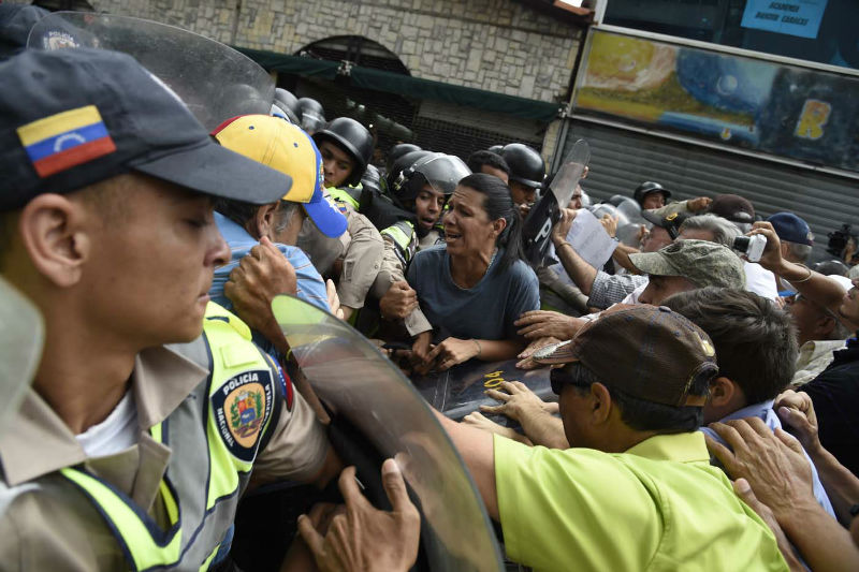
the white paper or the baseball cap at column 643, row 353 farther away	The white paper
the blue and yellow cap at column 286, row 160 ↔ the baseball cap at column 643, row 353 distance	2.2ft
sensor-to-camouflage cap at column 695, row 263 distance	6.2ft
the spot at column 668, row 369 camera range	4.0ft
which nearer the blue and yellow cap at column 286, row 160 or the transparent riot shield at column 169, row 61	The blue and yellow cap
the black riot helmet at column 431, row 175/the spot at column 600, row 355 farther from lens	The black riot helmet at column 431, row 175
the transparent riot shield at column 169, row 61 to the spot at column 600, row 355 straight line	3.4ft
